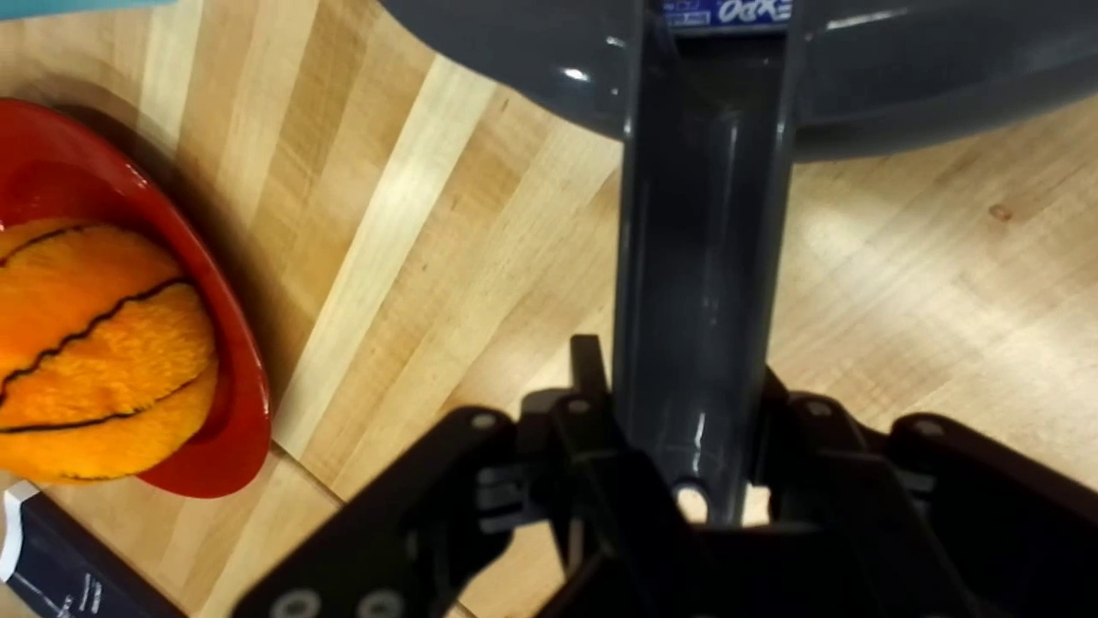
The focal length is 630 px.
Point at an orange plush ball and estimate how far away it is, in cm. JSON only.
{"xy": [108, 350], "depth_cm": 28.9}
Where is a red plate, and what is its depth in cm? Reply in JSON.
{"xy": [70, 177], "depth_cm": 34.4}
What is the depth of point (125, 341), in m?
0.292
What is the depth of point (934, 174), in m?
0.183
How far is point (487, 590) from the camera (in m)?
0.372
